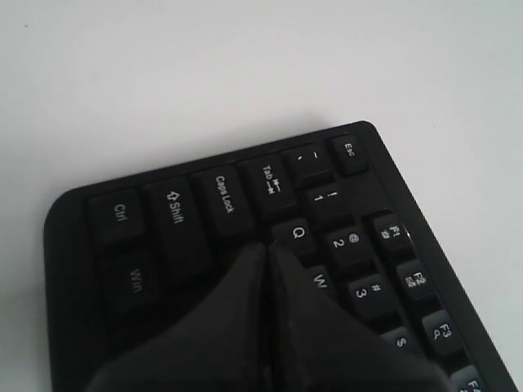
| the keyboard located at 139,245 lateral position vs fingertips (centimetres) | left 4 |
